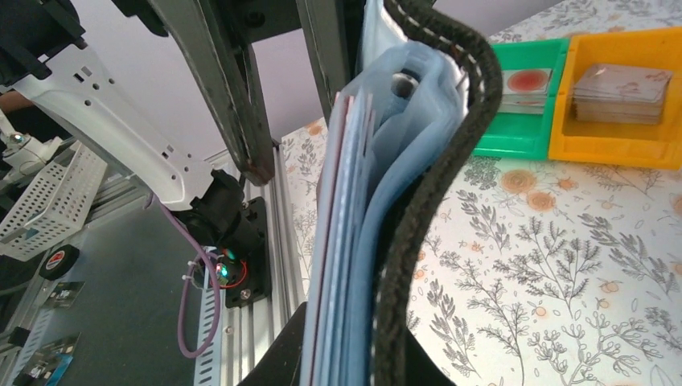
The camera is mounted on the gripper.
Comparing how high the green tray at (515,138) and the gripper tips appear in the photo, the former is higher.
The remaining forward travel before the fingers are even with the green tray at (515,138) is 0.359 metres.
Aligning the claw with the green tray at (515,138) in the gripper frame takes 0.207 metres to the right and 0.049 metres down.
